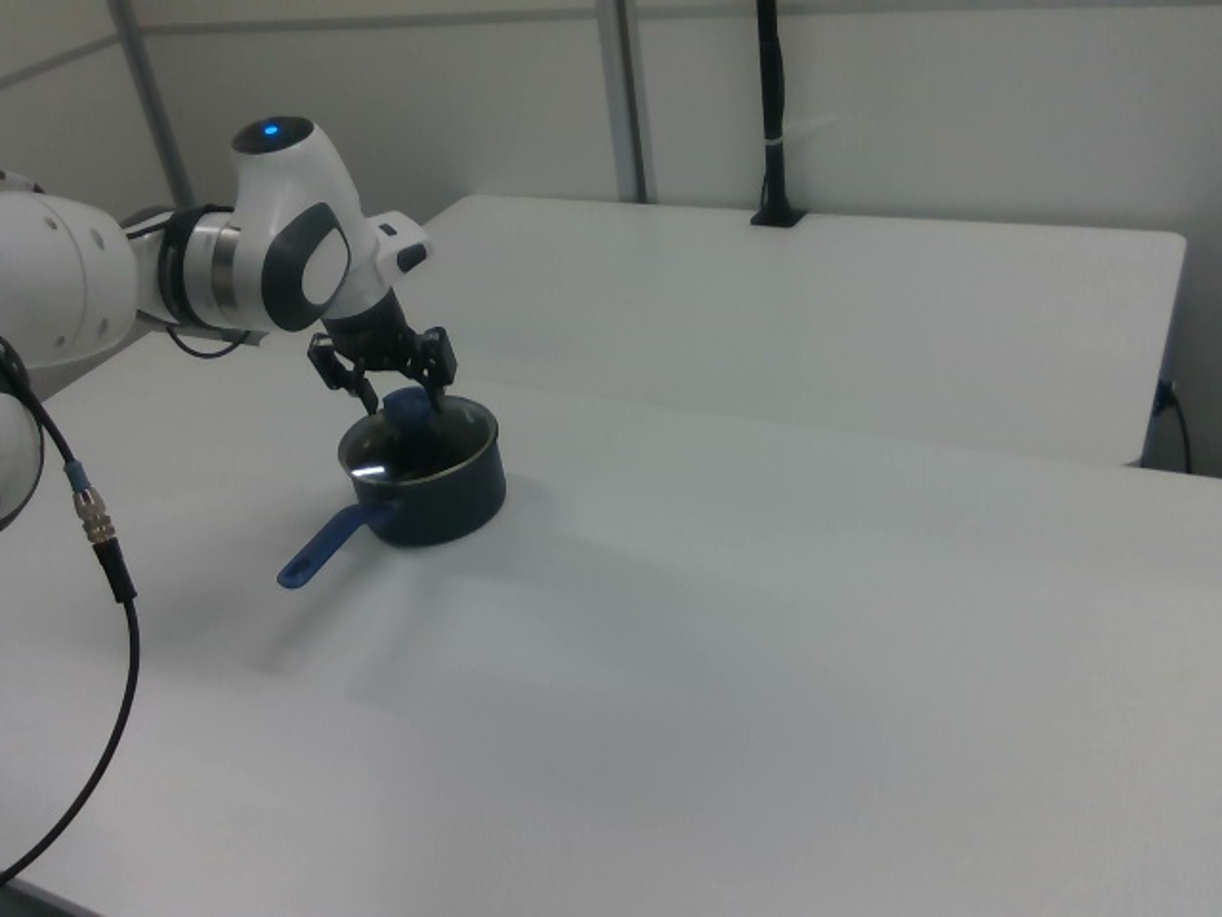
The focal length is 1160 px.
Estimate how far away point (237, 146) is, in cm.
95.9
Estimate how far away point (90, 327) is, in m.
0.73
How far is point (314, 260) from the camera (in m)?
0.95
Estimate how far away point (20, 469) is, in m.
0.61
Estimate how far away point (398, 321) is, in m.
1.12
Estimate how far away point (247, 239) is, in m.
0.93
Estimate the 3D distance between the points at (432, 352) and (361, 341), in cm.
7.3
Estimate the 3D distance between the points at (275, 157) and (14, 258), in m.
0.31
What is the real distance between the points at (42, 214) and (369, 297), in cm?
38.5
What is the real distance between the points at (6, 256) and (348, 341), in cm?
45.3
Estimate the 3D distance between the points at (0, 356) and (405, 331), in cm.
53.3
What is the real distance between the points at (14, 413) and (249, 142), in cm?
42.2
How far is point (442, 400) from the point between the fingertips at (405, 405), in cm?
4.9
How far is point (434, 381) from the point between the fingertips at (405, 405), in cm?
6.7
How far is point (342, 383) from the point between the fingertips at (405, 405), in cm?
7.1
